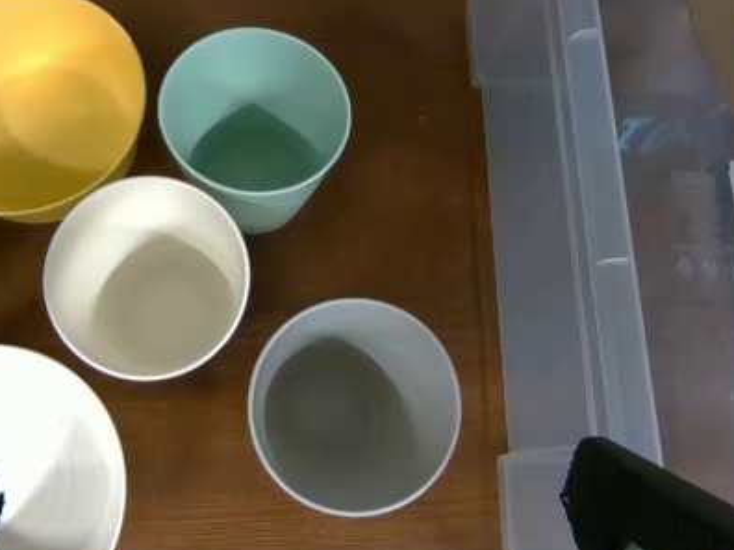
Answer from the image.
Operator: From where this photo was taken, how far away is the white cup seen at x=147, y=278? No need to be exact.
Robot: 11 inches
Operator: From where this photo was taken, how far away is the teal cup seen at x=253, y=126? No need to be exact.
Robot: 12 inches
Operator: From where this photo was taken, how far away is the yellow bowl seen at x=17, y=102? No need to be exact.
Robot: 12 inches
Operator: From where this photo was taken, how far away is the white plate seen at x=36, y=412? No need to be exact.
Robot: 10 inches
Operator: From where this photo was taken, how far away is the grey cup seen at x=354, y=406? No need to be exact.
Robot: 12 inches
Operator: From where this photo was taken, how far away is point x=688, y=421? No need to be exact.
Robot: 13 inches
